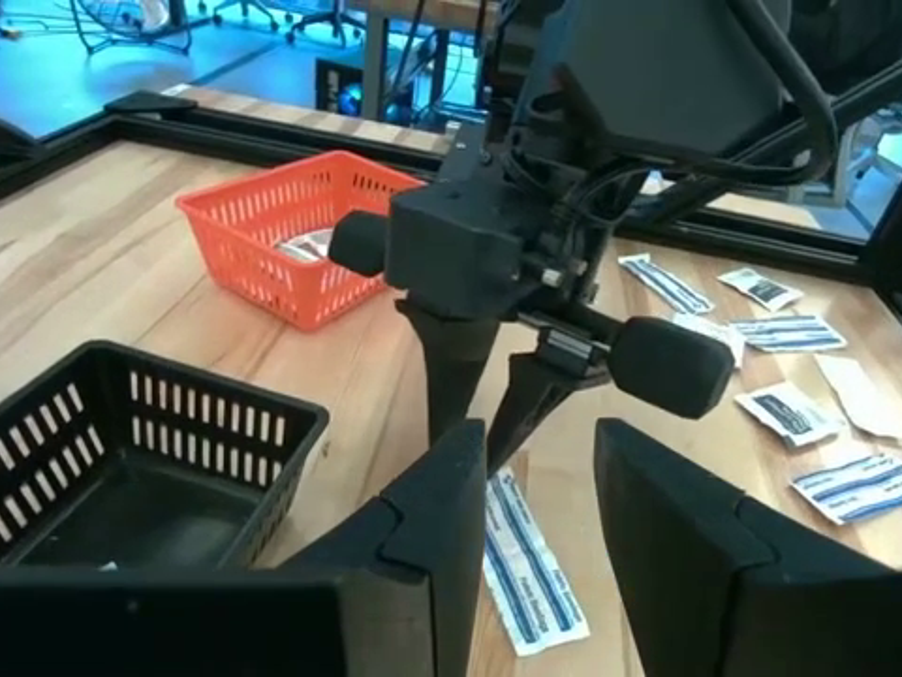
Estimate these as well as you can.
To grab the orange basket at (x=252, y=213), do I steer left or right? left
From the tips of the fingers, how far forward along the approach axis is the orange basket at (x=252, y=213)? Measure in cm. approx. 33.7 cm
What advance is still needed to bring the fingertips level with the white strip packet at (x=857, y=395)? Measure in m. approx. 0.297 m
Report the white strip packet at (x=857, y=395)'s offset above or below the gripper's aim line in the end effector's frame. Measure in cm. 12.6 cm down
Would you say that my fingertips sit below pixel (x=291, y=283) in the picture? yes
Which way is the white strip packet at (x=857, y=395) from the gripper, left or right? right
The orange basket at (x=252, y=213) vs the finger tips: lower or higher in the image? higher
